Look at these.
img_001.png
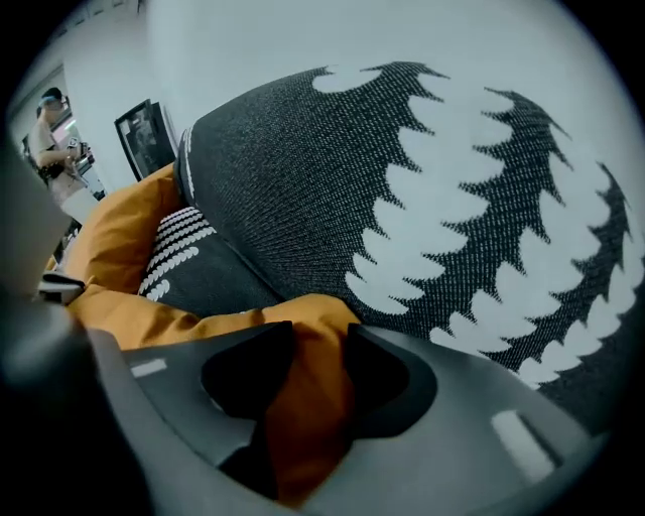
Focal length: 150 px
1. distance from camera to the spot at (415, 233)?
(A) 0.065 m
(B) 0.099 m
A
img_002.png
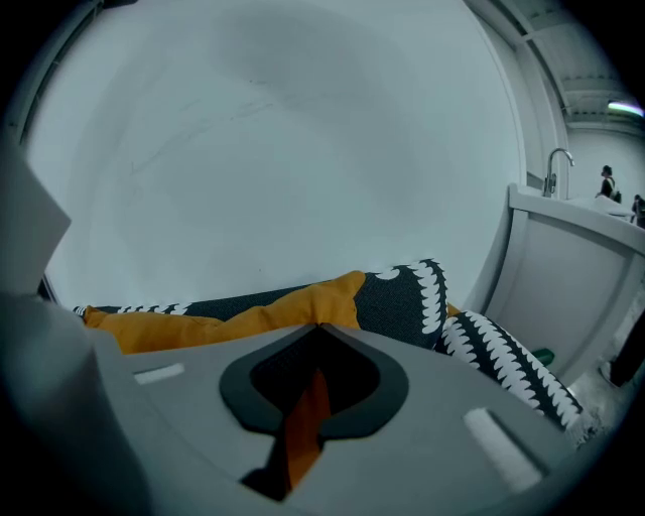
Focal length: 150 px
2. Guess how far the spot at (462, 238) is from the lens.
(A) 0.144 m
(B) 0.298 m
B
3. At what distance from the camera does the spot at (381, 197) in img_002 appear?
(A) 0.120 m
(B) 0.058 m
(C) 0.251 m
C
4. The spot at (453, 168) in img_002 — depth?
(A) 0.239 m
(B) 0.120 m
A
